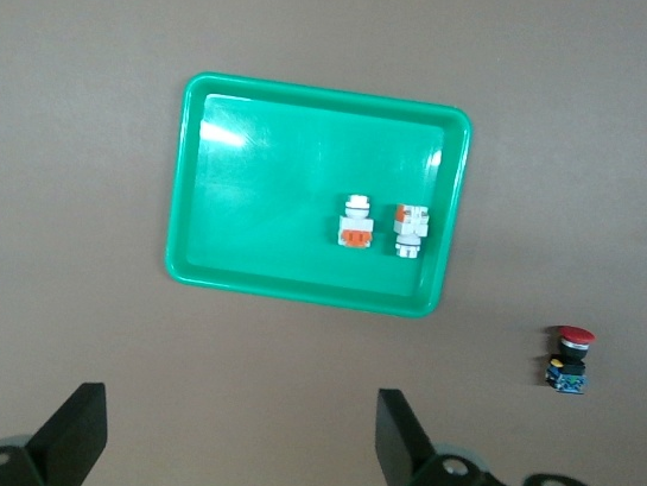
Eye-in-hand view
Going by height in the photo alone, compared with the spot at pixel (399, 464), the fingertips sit higher.
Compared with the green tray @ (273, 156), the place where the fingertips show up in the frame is lower.
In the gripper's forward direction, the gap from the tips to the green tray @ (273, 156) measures 16.2 inches.
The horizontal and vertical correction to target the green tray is 0.5 inches right and 5.1 inches up.
